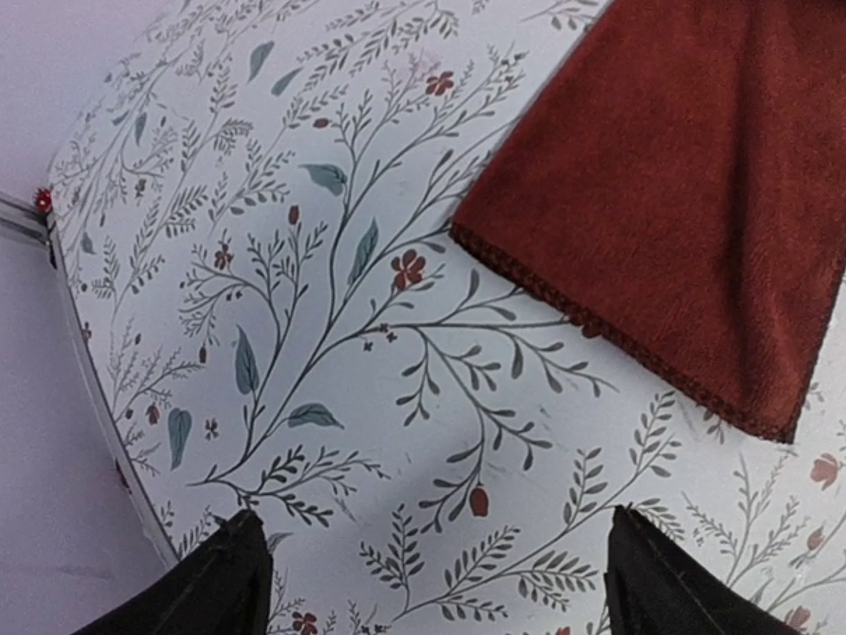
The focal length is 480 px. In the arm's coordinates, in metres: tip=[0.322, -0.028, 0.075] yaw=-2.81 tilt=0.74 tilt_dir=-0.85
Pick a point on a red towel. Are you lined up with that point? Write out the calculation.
Red towel: at (681, 193)
Going straight down, the gripper lands at: (505, 487)
Gap right in the picture ≈ 0.070 m
Gap up in the picture ≈ 0.100 m
Picture right, in the arm's axes = (cos(yaw), sin(yaw)) = (cos(-2.81), sin(-2.81)) = (-0.946, -0.326)
Picture up, in the arm's axes = (-sin(yaw), cos(yaw)) = (0.326, -0.946)
Move = gap right * picture right + gap up * picture up = 0.070 * (-0.946, -0.326) + 0.100 * (0.326, -0.946) = (-0.034, -0.117) m
New position = tip + move = (0.322, -0.028) + (-0.034, -0.117) = (0.288, -0.145) m
Length of the move = sqrt((-0.034)^2 + (-0.117)^2) = 0.122 m
Lined up (within 0.02 m)? 0.122 >= 0.02, so no
